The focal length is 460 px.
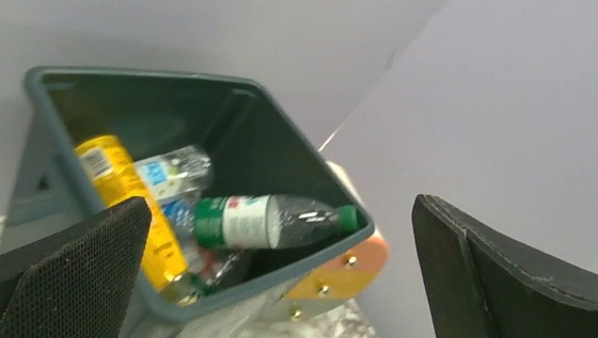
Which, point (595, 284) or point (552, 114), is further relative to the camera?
point (552, 114)

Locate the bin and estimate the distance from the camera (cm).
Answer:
(59, 163), 36.4 cm

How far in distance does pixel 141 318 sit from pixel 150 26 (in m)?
0.352

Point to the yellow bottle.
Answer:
(125, 195)

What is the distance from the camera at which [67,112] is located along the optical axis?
460 mm

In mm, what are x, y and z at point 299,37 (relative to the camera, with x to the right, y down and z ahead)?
(1, -205, 716)

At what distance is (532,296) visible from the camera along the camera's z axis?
2.98 inches

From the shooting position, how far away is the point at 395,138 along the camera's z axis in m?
0.959

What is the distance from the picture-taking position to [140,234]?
144 millimetres

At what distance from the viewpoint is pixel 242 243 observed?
549 mm

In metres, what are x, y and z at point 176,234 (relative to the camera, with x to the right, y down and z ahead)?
(-0.145, 0.077, 0.553)

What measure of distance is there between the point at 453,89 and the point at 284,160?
1.429 ft

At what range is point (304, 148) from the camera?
0.601 metres

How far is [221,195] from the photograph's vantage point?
66.9 cm

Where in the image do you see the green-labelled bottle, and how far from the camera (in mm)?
(262, 221), 537 mm

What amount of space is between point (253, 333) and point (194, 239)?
0.299 m

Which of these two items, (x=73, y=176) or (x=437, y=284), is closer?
(x=437, y=284)

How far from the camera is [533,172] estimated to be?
79.4cm

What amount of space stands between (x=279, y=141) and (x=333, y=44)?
0.254 metres

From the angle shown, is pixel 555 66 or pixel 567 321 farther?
pixel 555 66
